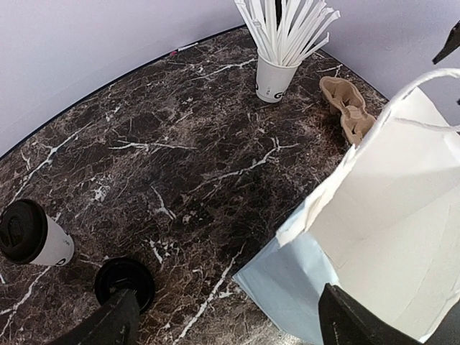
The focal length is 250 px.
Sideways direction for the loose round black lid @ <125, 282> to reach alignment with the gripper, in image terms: right.
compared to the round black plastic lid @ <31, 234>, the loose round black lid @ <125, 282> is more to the right in this shot.
